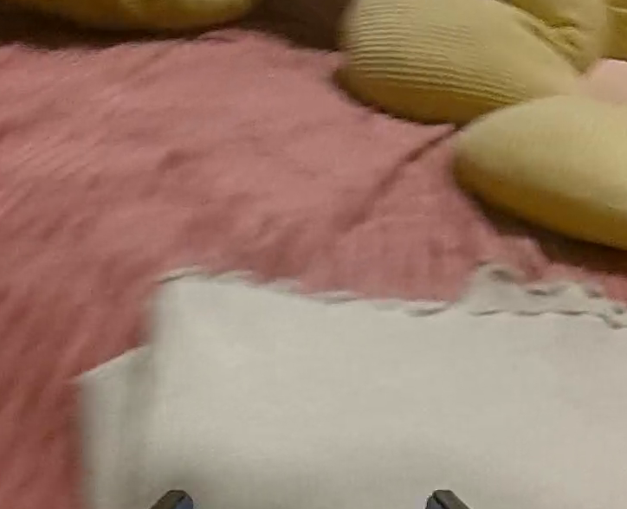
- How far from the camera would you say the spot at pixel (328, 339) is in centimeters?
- 25.3cm
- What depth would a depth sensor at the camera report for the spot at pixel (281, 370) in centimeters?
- 23.5cm
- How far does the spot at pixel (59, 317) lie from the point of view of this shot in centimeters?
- 26.1cm
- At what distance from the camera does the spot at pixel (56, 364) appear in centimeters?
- 24.1cm
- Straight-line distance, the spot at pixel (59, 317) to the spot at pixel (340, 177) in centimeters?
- 19.3cm
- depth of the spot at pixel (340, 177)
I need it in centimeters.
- 39.0cm
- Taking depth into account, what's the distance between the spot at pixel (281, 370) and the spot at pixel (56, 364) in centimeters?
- 9.1cm
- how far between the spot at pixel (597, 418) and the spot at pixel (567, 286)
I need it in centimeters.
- 8.6cm
